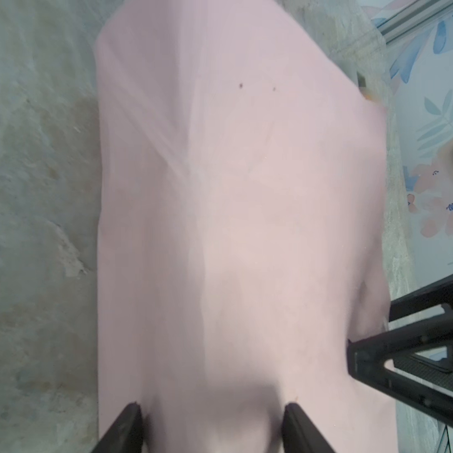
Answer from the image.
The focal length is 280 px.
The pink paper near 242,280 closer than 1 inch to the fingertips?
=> No.
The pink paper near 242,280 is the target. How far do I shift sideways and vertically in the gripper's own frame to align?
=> 0.9 cm to the right, then 4.3 cm up.
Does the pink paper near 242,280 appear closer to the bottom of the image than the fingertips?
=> No.
